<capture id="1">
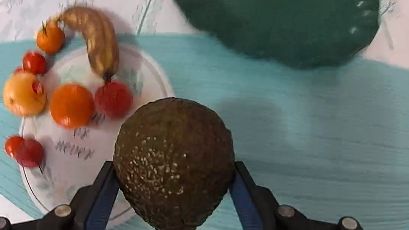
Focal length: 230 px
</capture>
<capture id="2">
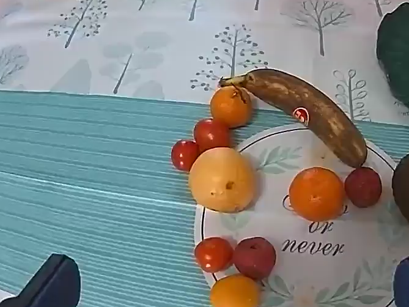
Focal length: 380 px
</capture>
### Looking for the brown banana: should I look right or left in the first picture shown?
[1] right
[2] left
2

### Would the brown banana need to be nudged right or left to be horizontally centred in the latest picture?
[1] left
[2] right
1

